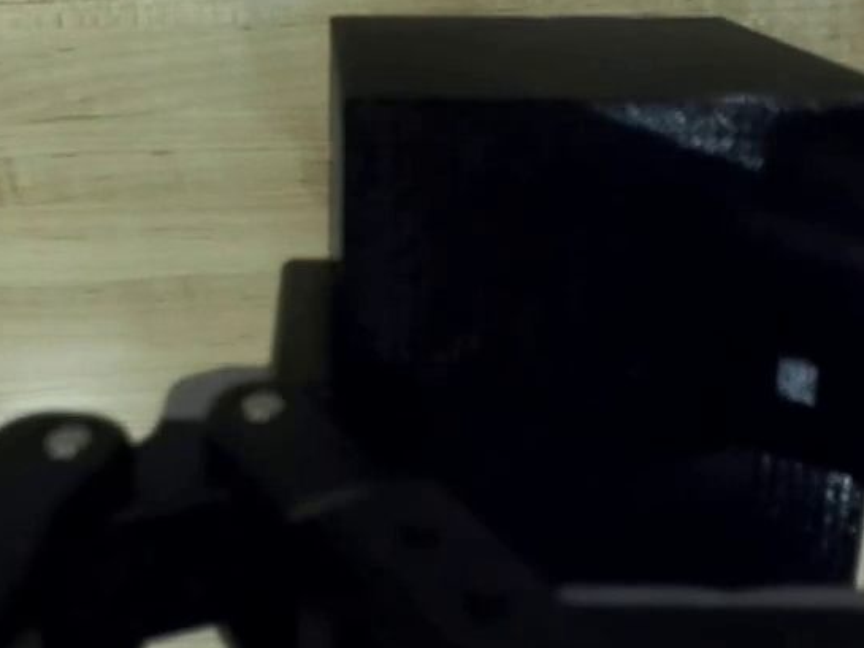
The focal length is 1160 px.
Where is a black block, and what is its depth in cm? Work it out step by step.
Position in the image: (628, 178)
Opposite edges: (335, 297), (856, 303)
Apparent size = sqrt((856 - 335)^2 + (303 - 297)^2) = 521 px
Real size: about 6.2 cm
Depth = focal length * real size / apparent size = 1160 * 6.2 / 521 = 13.8 cm
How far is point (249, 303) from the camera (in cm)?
37.5
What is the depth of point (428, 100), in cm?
13.2
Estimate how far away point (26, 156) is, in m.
0.362
